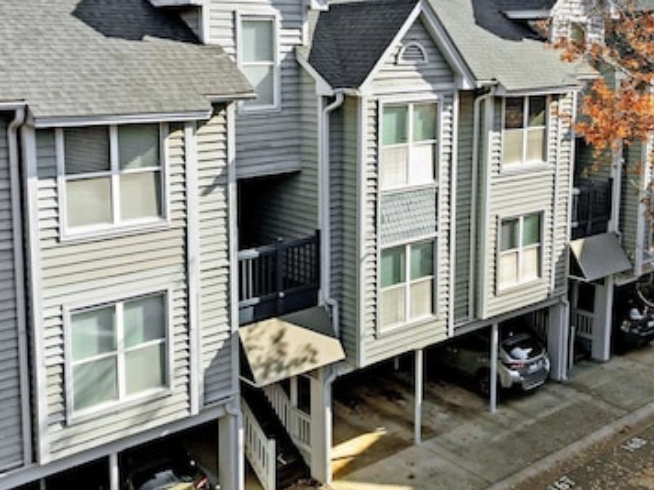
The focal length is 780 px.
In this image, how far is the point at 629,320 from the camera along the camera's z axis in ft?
80.1

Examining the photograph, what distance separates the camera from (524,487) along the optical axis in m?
17.3

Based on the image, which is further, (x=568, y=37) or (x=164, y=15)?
(x=568, y=37)

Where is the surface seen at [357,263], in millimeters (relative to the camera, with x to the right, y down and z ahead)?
(628, 367, 16575)

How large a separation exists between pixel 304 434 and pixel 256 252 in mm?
4661

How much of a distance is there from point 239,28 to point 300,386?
855 centimetres

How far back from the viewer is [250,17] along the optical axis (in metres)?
14.9

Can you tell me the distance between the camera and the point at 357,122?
625 inches

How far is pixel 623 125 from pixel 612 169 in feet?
13.3

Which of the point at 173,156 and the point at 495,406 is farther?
the point at 495,406

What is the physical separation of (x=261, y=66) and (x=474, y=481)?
9.83m

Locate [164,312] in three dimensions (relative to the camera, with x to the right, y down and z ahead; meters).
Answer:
(-2.77, 1.15, 13.42)

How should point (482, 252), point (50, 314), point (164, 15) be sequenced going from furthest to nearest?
point (482, 252) > point (164, 15) > point (50, 314)

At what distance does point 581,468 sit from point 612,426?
7.69ft

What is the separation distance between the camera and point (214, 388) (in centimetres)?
1447

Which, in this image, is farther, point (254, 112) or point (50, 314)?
point (254, 112)

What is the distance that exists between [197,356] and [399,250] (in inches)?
217

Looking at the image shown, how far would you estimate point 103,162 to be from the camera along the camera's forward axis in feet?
40.2

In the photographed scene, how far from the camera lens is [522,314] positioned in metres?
21.6

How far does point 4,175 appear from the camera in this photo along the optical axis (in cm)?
1137

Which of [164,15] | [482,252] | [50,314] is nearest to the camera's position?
[50,314]

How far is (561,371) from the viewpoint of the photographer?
22.5 metres

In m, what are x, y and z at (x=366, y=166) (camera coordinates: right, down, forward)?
(0.81, -1.64, 16.18)
